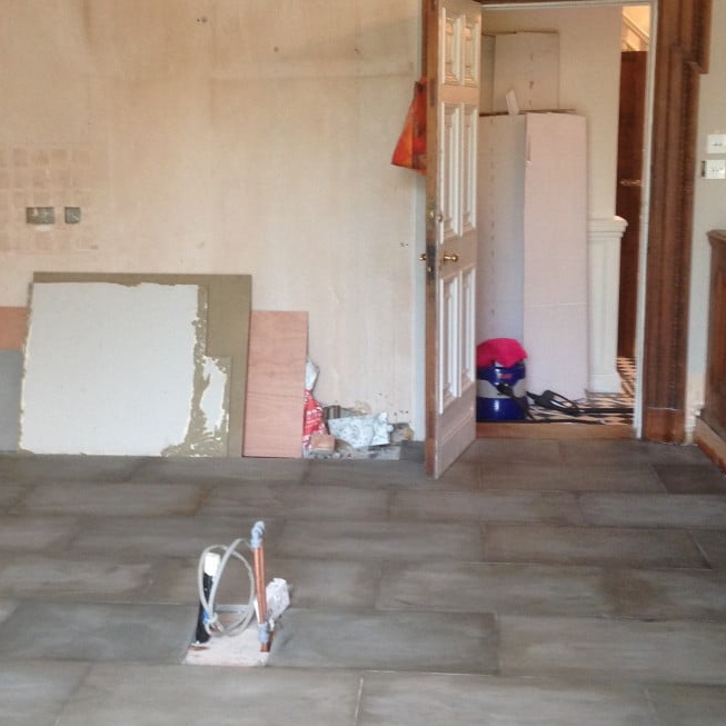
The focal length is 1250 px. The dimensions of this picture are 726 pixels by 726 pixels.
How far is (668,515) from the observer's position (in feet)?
17.1

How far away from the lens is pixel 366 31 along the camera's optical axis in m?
6.21

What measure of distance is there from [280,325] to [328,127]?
40.4 inches

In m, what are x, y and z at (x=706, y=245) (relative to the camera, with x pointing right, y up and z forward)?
(1.69, 0.58, 6.28)

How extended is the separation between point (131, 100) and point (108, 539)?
251cm

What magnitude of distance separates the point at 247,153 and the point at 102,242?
2.93 feet

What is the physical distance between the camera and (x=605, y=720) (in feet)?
11.1

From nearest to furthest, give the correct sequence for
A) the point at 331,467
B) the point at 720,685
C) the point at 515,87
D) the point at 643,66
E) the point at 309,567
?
the point at 720,685 → the point at 309,567 → the point at 331,467 → the point at 515,87 → the point at 643,66

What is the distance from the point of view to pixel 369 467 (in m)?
6.04

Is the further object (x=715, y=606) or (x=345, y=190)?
(x=345, y=190)

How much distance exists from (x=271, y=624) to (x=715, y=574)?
1.64 meters

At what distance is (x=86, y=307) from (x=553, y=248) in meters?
2.79

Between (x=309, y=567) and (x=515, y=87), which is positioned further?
(x=515, y=87)

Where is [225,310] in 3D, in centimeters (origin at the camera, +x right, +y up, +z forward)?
(-71, 27, 638)

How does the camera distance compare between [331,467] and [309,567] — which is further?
[331,467]

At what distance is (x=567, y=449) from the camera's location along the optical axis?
6.30m

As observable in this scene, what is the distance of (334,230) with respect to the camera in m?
6.38

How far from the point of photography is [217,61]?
6.28m

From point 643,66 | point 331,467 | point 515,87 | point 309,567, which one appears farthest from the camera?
point 643,66

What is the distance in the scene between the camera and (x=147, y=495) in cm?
554

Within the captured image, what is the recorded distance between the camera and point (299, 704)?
11.4ft

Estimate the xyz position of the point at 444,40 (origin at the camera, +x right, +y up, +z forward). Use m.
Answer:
(0.35, 1.42, 5.57)

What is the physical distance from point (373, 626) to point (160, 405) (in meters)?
2.56
